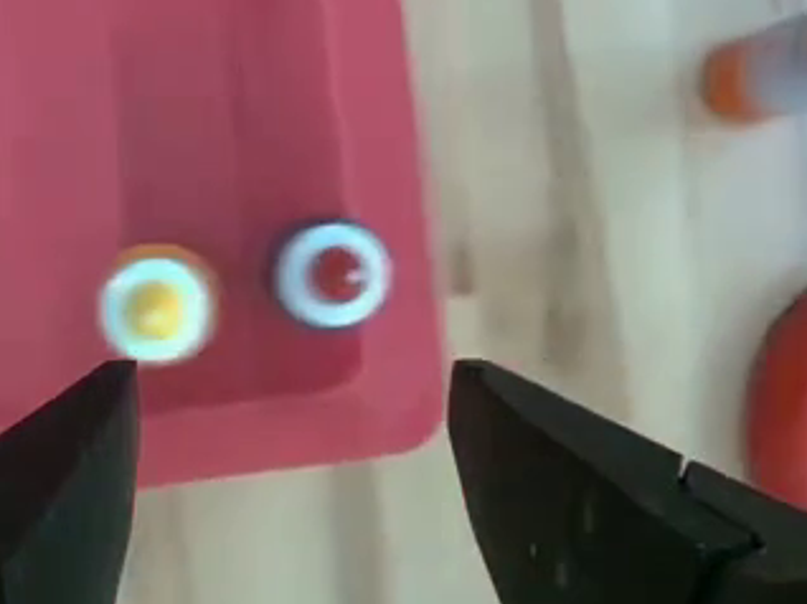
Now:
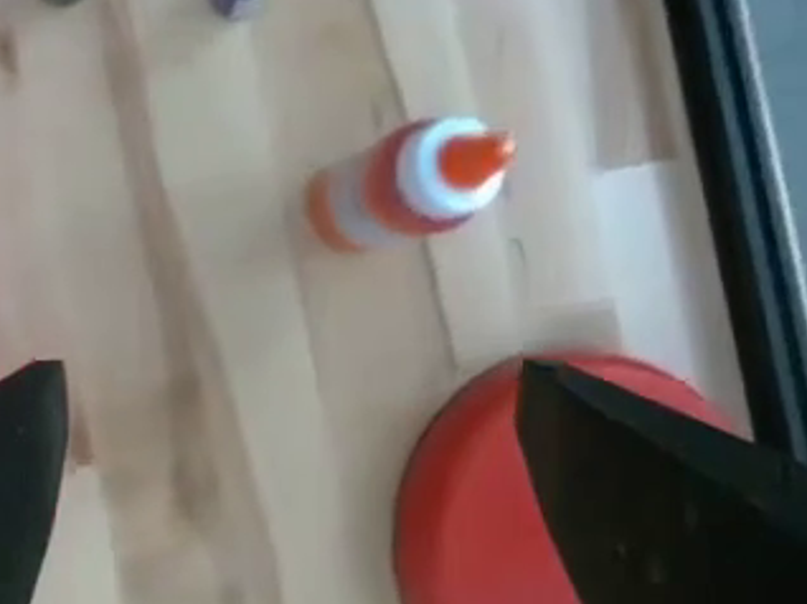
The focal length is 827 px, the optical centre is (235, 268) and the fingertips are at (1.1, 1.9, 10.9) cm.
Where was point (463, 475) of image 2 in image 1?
out of view
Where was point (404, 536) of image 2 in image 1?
[760, 402]
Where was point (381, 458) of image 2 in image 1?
[742, 327]
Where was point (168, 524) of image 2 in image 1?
[536, 362]
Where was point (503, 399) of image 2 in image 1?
out of view
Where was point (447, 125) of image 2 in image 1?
out of view
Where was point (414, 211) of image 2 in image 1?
out of view
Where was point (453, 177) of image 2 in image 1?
out of view
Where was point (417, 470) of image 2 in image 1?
[779, 343]
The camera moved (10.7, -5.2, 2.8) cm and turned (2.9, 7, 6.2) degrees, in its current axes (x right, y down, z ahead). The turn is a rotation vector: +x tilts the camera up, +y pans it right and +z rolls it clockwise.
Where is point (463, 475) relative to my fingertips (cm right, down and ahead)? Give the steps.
In image 1: out of view, so can't triangulate
Estimated depth ~ 30.3 cm
Right of the camera = (x - centre x) * depth / focal length = (463 - 235) * 30.3 / 827 = 8.4 cm
Down from the camera = (y - centre y) * depth / focal length = (475 - 268) * 30.3 / 827 = 7.6 cm
Offset = (right, down, depth) - fingertips = (8.4, 7.6, 30.3) - (1.1, 1.9, 10.9) = (7.3, 5.7, 19.4) cm
Between the fingers? no
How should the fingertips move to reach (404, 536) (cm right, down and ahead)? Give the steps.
In image 1: (760, 402)
Lens distortion: small
Corrected for the turn = (760, 402) rotated by (-2.9, -7, -6.2) degrees = (644, 386)
Disparity in x = 644 - 404 = 240 px
Pixels from centre = 644 - 235 = 409 px
Depth = (focal length * move right - pixels from centre * move ahead) / disparity = (827 * 10.7 - 409 * 2.8) / 240 = (8848.9 - 1145.2) / 240 = 7703.7 / 240 = 32.1 cm
Right of the camera = (x - centre x) * depth / focal length = (404 - 235) * 32.1 / 827 = 6.6 cm
Down from the camera = (y - centre y) * depth / focal length = (536 - 268) * 32.1 / 827 = 10.4 cm
Offset = (right, down, depth) - fingertips = (6.6, 10.4, 32.1) - (1.1, 1.9, 10.9) = (5.5, 8.5, 21.2) cm
Between the fingers? no
